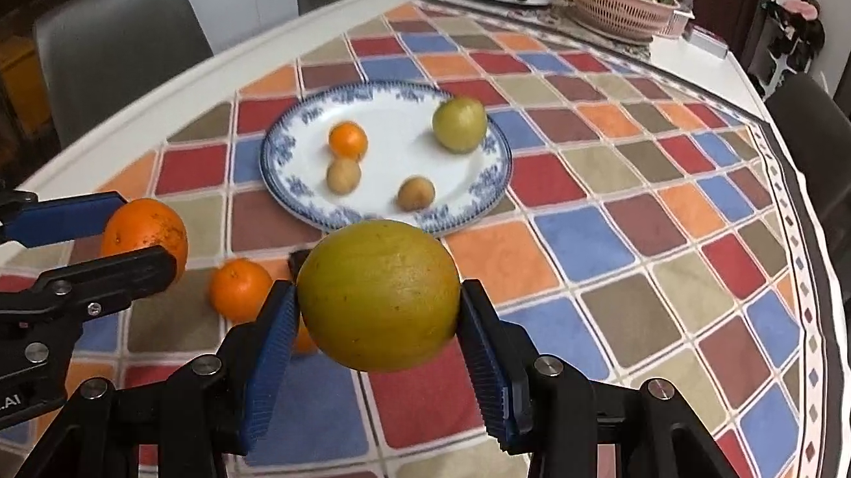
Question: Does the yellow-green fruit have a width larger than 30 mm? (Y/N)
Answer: Y

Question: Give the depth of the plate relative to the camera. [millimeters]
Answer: 366 mm

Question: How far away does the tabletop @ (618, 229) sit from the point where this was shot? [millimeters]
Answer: 287 mm

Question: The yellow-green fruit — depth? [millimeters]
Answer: 99 mm

